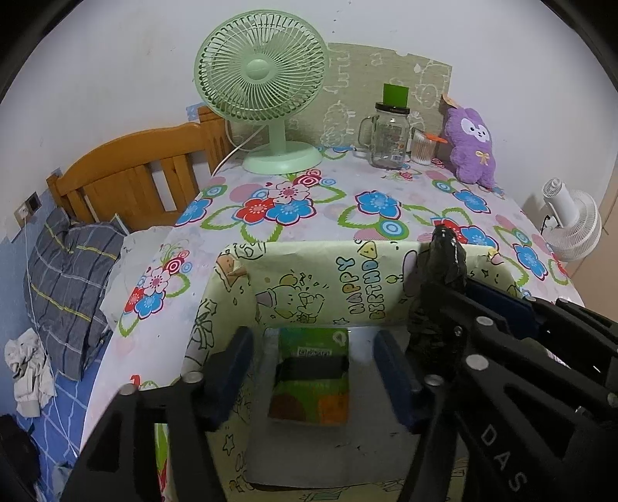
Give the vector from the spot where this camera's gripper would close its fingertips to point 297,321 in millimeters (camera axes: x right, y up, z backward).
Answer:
(-10, -6, -54)

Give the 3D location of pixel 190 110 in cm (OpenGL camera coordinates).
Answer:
(-32.0, 42.2, -46.1)

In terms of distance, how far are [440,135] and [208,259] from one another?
0.627 metres

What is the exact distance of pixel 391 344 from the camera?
3.79 inches

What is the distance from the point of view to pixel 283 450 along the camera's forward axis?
132 millimetres

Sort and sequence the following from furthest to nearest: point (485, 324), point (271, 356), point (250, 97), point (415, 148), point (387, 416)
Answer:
point (415, 148)
point (250, 97)
point (271, 356)
point (387, 416)
point (485, 324)

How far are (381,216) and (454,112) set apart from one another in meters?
0.411

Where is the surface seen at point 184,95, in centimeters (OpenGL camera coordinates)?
(-33.3, 45.7, -43.0)

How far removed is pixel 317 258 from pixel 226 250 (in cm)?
5.6

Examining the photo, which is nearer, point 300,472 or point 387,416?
point 300,472

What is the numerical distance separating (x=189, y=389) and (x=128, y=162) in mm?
797

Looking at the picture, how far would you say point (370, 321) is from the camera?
0.185 metres

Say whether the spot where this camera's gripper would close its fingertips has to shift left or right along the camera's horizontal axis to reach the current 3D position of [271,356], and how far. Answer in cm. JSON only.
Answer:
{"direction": "left", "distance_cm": 3.2}

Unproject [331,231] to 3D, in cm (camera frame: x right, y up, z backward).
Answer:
(2.6, 5.1, -30.8)

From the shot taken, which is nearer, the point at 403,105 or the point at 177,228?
the point at 177,228

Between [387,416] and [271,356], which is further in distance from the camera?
[271,356]

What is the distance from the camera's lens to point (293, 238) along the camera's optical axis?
0.986 feet

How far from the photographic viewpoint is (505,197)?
1.368 ft

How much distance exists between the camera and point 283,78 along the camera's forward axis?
273 millimetres

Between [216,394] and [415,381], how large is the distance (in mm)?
67

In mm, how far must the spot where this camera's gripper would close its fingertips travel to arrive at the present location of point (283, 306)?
48

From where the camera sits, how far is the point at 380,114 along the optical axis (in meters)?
0.385

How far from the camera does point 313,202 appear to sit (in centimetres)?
36.1

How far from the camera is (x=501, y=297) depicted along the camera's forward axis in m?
0.091

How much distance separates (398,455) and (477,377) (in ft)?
0.430

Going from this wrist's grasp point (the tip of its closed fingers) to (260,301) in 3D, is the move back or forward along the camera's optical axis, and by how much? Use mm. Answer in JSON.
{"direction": "forward", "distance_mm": 40}

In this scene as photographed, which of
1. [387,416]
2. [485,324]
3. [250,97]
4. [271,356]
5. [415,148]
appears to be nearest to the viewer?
[485,324]
